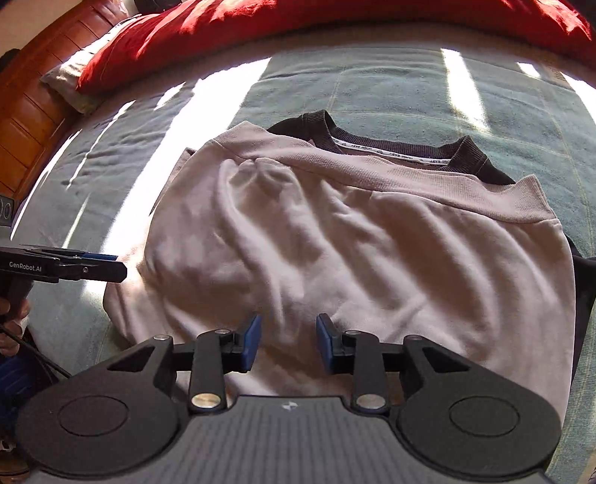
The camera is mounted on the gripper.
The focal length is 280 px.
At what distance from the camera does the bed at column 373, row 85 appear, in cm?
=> 32.6
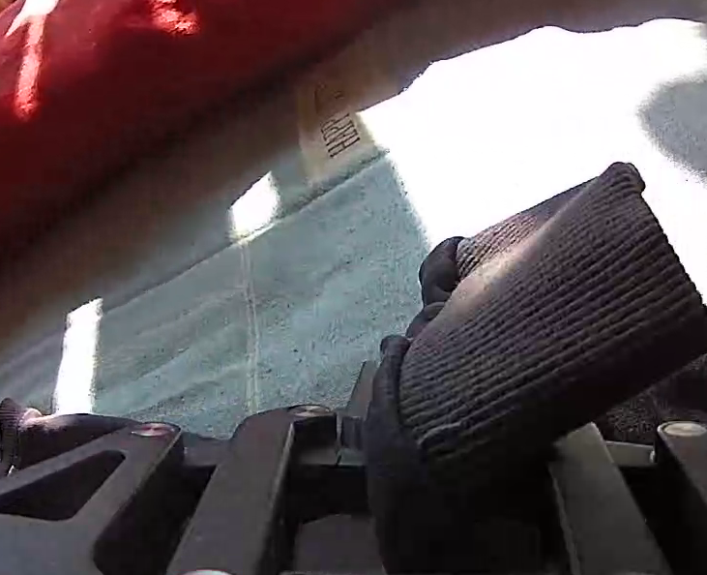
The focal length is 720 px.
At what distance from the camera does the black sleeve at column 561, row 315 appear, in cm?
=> 7.9
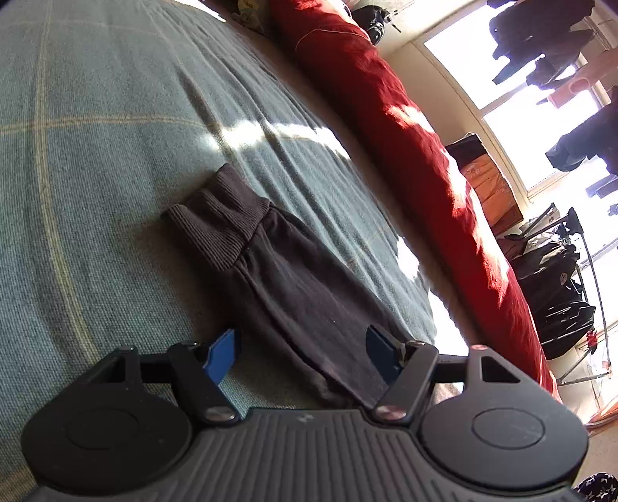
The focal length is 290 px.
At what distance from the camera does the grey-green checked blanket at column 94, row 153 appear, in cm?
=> 12.5
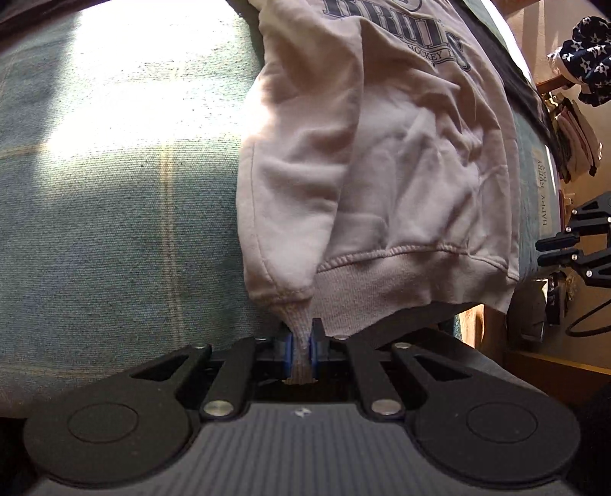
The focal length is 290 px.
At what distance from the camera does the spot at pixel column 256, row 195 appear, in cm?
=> 13.8
